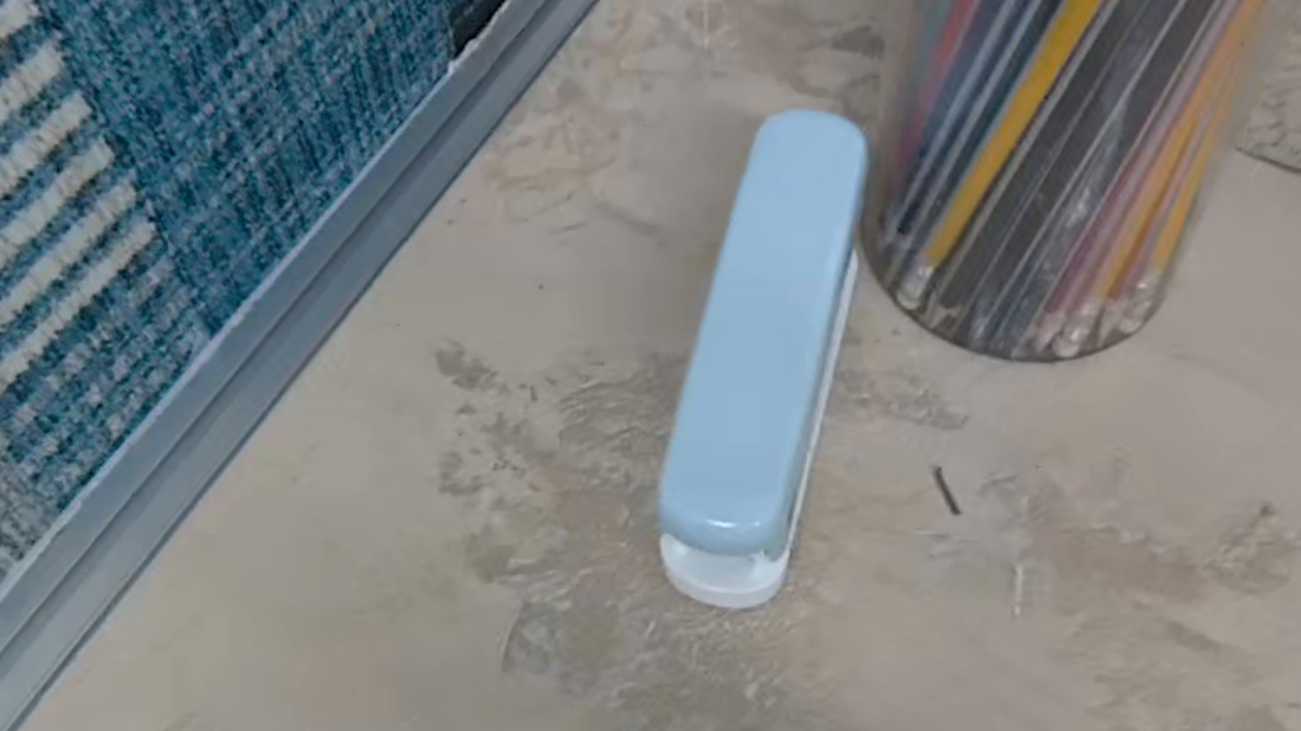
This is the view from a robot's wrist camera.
The span of the light blue stapler located at (763, 348) from edge to edge is 3.2 cm.
The overall length of the light blue stapler located at (763, 348) works out to 11.9 cm.
